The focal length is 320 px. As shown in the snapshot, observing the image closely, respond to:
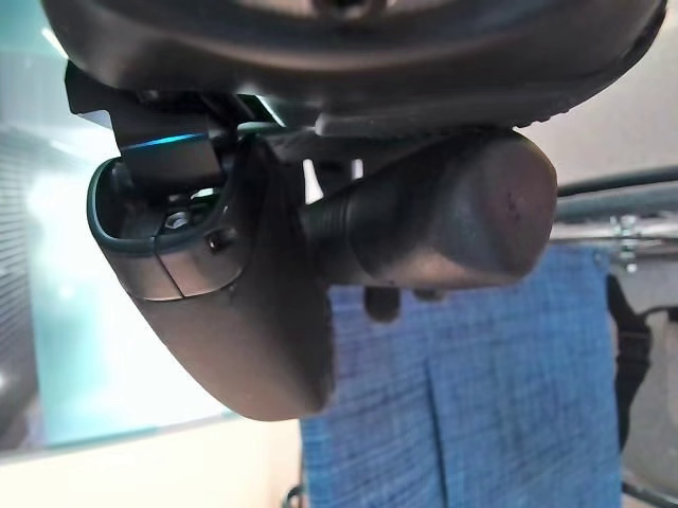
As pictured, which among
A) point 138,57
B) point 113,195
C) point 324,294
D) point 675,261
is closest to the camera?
point 138,57

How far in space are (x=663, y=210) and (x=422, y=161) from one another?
0.331 m

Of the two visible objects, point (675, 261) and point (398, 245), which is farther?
point (675, 261)

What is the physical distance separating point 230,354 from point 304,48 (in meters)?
0.060

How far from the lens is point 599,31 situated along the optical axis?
4.0 cm

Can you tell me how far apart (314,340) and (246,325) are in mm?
21

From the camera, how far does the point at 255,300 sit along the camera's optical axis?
2.55 inches

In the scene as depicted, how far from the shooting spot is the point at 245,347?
0.071 meters

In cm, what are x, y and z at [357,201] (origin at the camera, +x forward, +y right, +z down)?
(7.4, 0.4, -1.4)

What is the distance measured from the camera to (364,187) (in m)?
0.074

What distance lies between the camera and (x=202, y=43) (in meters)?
0.037

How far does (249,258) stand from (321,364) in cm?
3.9

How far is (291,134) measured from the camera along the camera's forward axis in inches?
2.95

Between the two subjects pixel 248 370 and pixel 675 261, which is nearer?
pixel 248 370

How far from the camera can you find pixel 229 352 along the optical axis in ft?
0.235

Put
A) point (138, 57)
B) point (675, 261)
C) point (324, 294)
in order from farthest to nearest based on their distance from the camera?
point (675, 261) → point (324, 294) → point (138, 57)

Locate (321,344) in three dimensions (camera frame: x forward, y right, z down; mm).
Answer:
(85, -5, 22)

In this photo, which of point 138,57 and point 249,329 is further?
point 249,329

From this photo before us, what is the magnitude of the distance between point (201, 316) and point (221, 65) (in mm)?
45

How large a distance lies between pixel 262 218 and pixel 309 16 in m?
0.035

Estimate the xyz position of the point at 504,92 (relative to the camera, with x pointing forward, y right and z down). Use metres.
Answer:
(0.048, 0.025, -0.026)

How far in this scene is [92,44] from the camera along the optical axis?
3.7 cm

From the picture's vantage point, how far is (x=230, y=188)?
59mm
